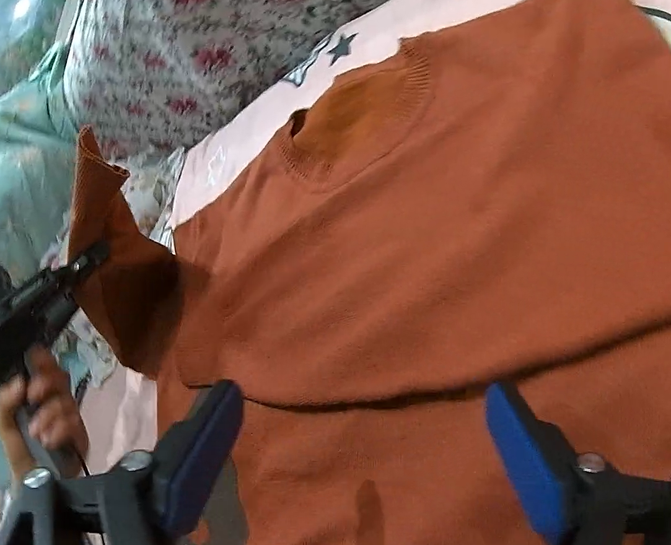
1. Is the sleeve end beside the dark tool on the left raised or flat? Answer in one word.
Raised
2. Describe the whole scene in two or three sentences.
A rust-orange sweater is spread out over a light surface with a star pattern, with floral and teal fabrics behind it. On the left, a hand holds a dark gripping tool at the sleeve. Two blue-padded gripper fingers reach in from the bottom of the view.
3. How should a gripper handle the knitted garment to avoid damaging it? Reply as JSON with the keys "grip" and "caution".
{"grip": "Pinch a flat edge or sleeve end gently between the padded fingers", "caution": "Lift slowly and avoid pulling hard, so the knit does not stretch or snag"}
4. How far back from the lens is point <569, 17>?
Approximately 147 millimetres.
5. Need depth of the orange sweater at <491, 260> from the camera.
163 millimetres or so.
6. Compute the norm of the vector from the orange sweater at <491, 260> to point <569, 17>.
Just about 151 millimetres.
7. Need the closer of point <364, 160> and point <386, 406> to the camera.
The nearer one is point <386, 406>.
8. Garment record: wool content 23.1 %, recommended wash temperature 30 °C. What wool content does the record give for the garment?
The record gives a wool content of 23.1 %.
